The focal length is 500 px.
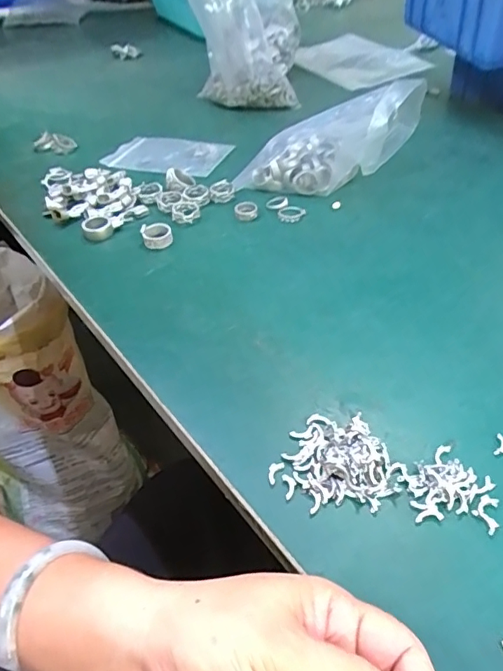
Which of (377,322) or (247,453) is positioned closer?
(247,453)

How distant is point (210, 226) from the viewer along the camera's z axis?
18.15 inches

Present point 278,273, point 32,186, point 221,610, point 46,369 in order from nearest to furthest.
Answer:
point 221,610 < point 278,273 < point 32,186 < point 46,369

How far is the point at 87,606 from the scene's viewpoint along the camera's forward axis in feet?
0.629

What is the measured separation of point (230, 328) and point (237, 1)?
466 millimetres

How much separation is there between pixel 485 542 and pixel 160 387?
0.654 ft

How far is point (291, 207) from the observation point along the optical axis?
18.53 inches

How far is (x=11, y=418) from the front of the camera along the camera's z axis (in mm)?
790

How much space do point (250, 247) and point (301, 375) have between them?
0.154 metres

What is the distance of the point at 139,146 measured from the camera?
58.4 cm

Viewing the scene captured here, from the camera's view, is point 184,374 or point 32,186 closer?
point 184,374

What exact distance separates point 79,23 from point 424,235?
37.45 inches

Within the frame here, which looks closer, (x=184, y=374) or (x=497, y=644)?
(x=497, y=644)

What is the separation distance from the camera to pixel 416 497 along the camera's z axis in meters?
0.250

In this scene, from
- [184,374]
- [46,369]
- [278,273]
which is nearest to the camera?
[184,374]

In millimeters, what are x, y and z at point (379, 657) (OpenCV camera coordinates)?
(47, 118, 175)

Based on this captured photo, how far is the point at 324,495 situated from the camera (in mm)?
253

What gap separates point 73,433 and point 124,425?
0.658ft

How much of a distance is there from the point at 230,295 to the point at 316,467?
6.48 inches

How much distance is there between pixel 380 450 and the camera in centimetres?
26.5

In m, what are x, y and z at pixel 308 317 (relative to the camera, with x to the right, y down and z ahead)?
(0.040, -0.012, 0.353)

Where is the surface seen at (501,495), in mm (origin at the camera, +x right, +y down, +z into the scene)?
(127, 81, 247)

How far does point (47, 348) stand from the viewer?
0.699 m
